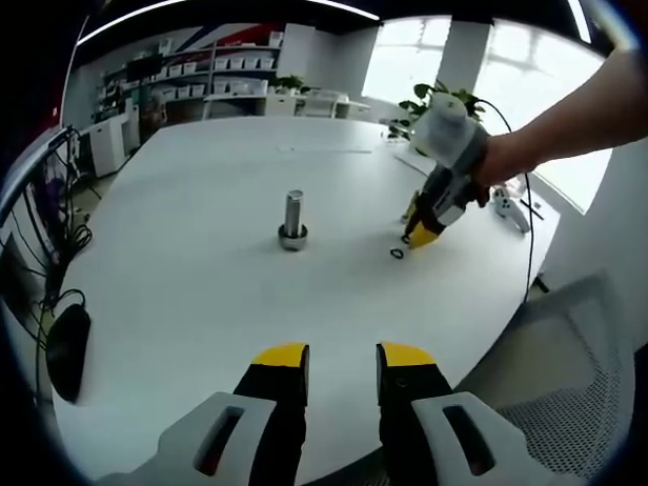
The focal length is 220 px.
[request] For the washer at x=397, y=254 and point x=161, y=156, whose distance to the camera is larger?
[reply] point x=161, y=156
